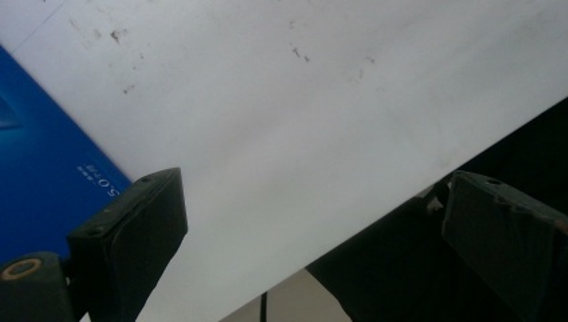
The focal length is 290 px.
(1) Pixel 398,273 vs pixel 205,281: how much deeper into the scene is the first (centimetres)? Round it. Say it as you would aloud.
Solution: Eleven centimetres
(2) checking depth order, pixel 465,129 or pixel 462,177 nearer the camera?
Solution: Pixel 462,177
(3) What depth does the camera see pixel 374,43 at (centimetres)? Round it. Say it as you would aloud.
Solution: Twenty-three centimetres
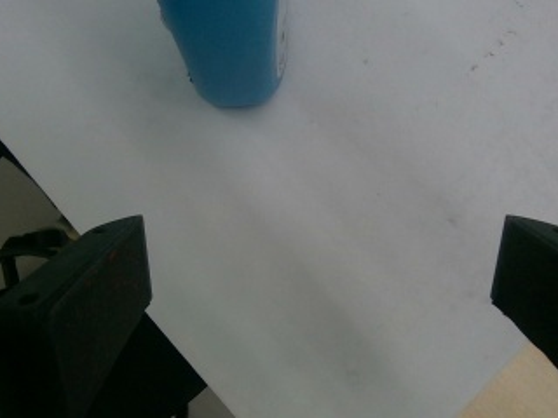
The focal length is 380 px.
(4) Pixel 421,253 vs pixel 523,312: how much deeper into the scene is the first (centimetres)? Round it. Say it as you would aloud.
Solution: Ten centimetres
(5) checking depth order, pixel 210,46 or pixel 387,187 nearer the camera?
Solution: Pixel 210,46
(6) What depth does the camera see pixel 279,335 at (centimetres)? Round it. Say it as you would aloud.
Solution: Eighteen centimetres
